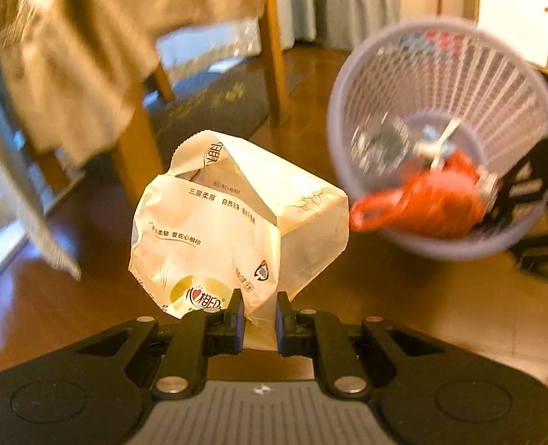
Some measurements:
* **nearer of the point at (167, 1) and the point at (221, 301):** The point at (221, 301).
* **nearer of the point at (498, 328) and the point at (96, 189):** The point at (498, 328).
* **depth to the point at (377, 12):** 0.988 metres.
